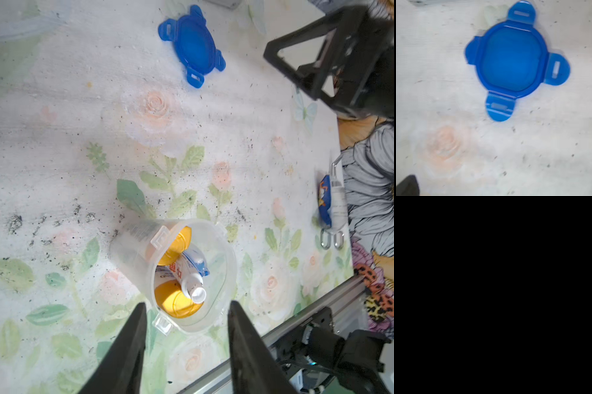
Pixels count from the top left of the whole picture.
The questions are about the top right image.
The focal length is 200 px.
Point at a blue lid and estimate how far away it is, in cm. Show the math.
Location: (511, 61)
Edges: (490, 28), (532, 92)
Size in pixels = sqrt((532 - 490)^2 + (92 - 28)^2) = 77 px
Actual size: about 8.8 cm
Distance = focal length * actual size / size in pixels = 200 * 8.8 / 77 = 22.9 cm
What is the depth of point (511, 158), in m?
0.229
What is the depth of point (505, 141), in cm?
23.3
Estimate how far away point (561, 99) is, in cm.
22.6
